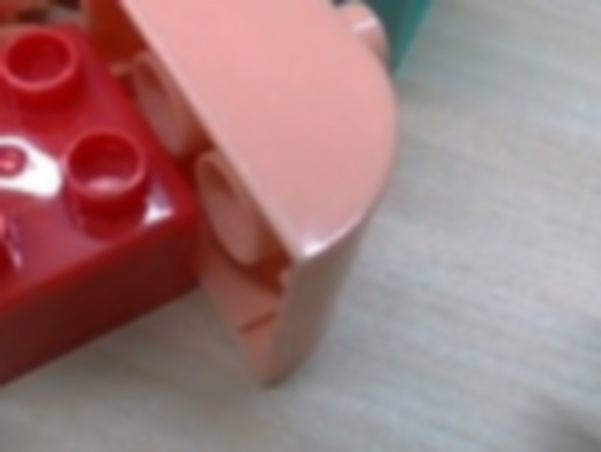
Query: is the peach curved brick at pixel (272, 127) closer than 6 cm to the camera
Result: no
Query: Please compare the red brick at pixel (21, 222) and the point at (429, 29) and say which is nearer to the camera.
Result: the red brick at pixel (21, 222)
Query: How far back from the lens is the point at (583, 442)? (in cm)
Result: 10.5 cm
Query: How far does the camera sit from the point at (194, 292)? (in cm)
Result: 10.7 cm
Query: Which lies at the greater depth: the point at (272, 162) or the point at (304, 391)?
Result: the point at (304, 391)
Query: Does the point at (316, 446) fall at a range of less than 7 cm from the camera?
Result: no
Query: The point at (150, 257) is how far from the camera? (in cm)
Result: 9.3 cm
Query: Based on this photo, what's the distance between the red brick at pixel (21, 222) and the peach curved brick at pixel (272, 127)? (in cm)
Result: 2.8 cm
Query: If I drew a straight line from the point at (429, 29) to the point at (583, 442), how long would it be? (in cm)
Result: 6.4 cm
